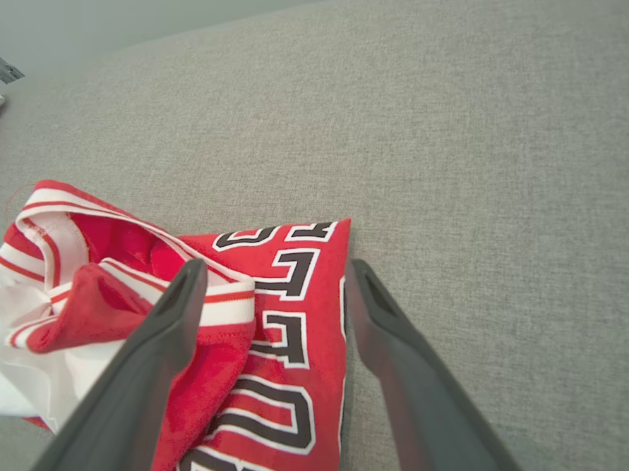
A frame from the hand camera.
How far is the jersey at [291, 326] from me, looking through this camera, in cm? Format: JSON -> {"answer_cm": 15.8}
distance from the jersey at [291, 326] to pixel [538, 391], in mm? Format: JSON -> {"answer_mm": 105}
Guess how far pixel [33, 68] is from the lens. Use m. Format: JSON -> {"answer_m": 0.823}
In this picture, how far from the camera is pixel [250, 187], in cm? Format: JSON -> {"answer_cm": 23.0}
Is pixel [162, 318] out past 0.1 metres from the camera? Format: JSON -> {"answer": false}
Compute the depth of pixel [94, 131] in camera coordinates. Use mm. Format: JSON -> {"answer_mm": 311}
